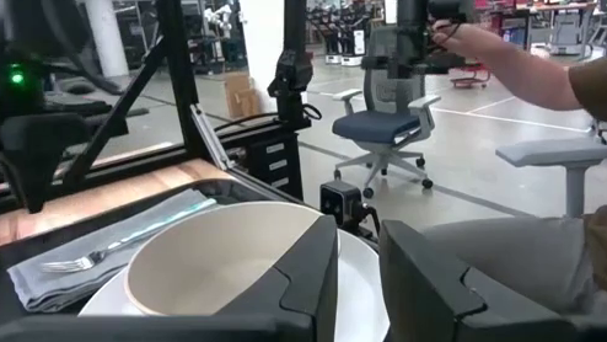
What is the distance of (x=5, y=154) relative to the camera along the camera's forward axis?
0.347 metres

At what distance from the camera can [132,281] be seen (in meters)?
0.310

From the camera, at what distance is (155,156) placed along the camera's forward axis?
29.49 inches

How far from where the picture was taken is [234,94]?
350.2cm

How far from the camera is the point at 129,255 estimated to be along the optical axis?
1.469ft

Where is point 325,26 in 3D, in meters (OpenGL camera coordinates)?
(0.242, 1.584, -4.324)

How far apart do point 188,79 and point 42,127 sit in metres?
0.385

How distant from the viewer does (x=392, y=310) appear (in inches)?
3.49

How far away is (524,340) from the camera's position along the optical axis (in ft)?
0.134

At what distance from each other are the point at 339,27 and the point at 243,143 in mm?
3853

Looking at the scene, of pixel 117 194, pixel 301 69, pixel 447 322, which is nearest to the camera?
pixel 447 322

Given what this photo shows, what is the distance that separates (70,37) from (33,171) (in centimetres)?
12.7

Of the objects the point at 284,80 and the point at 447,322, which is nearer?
the point at 447,322

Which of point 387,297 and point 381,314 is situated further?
point 381,314

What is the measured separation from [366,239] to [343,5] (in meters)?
4.250

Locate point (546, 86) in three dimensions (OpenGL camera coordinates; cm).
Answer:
(37.3, 12.9, -58.7)

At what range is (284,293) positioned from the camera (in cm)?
6.5

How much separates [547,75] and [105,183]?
0.734 metres

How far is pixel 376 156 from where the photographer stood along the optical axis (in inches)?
92.35

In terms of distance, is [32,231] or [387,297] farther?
[32,231]

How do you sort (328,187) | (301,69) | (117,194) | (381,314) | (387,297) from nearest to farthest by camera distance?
(387,297) < (381,314) < (328,187) < (117,194) < (301,69)

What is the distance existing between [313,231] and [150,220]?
47.0 cm

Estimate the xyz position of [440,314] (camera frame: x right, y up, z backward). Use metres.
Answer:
(0.022, -0.023, -0.062)
